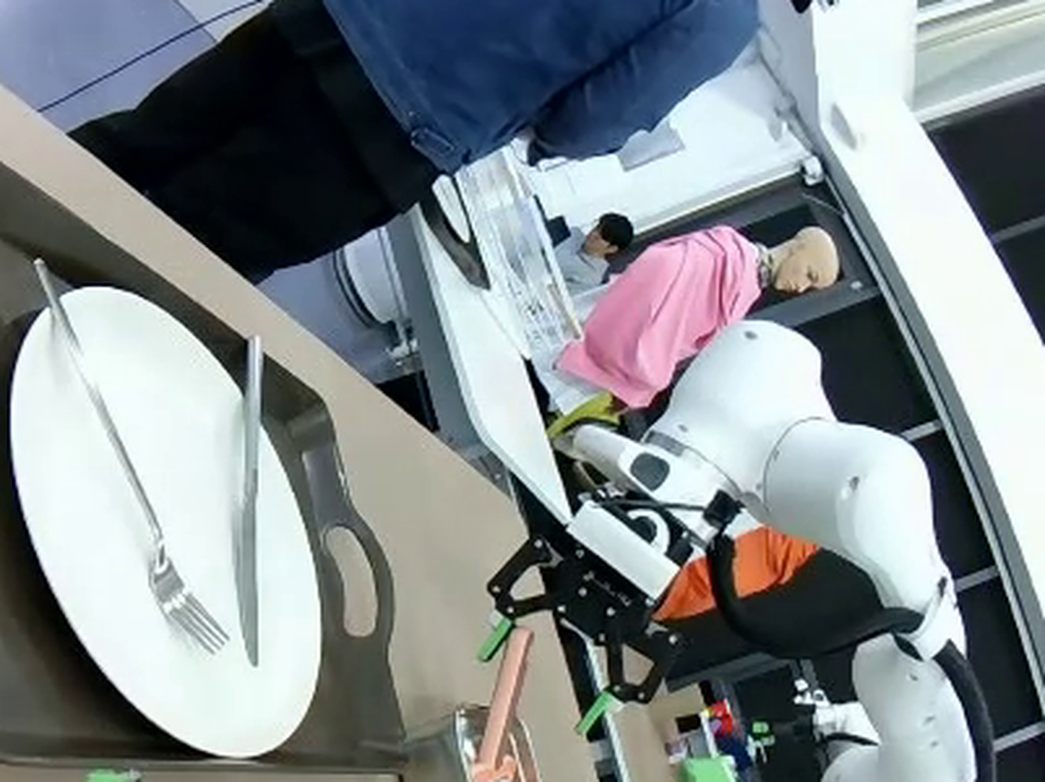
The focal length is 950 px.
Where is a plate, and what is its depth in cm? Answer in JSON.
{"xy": [175, 402], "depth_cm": 51.5}
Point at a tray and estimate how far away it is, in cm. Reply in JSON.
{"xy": [19, 684], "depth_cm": 35.0}
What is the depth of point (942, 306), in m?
3.81
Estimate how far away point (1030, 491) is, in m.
3.55
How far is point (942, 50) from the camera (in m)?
3.58
